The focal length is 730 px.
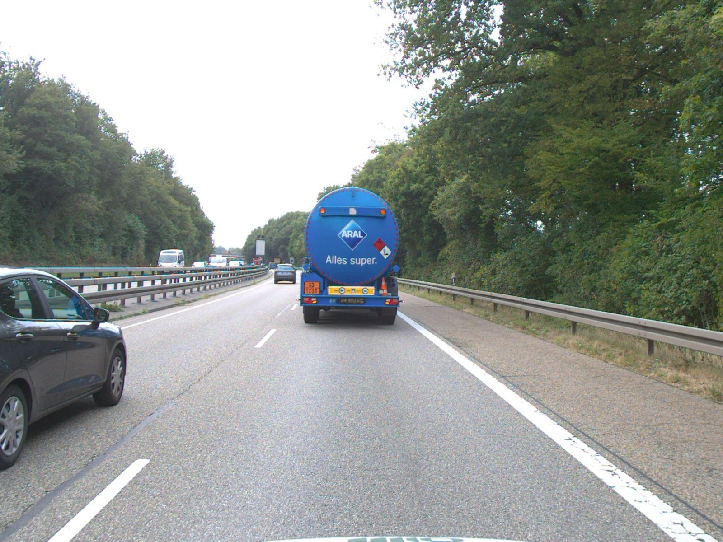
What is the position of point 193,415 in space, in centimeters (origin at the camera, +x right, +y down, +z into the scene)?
(-172, 141, 748)

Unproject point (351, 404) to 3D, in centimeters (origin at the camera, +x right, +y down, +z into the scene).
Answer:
(-11, 143, 823)

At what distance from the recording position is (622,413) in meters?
7.92

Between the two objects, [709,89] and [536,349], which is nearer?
[536,349]

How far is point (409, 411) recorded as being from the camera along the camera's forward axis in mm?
7810

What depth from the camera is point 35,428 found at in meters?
6.52

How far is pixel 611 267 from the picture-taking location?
1997 centimetres

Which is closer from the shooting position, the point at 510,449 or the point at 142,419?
the point at 510,449

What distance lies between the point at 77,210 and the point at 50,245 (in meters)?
11.6

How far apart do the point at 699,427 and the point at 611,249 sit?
596 inches

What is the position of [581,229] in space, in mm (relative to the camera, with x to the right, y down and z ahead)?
(7365, -1320, 24390)

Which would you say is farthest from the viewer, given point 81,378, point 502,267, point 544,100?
point 502,267

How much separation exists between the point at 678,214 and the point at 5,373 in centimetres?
1645

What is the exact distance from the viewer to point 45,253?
6385cm

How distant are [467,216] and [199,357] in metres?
30.5

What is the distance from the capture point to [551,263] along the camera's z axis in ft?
90.1

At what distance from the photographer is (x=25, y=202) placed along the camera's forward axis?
193ft

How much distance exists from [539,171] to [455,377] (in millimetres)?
16217

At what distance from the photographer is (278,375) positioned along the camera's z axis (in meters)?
10.2

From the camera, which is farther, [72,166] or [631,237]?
[72,166]

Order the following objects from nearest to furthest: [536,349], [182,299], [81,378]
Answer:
1. [81,378]
2. [536,349]
3. [182,299]

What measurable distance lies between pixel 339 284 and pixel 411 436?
1110cm

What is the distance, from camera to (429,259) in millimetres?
58865
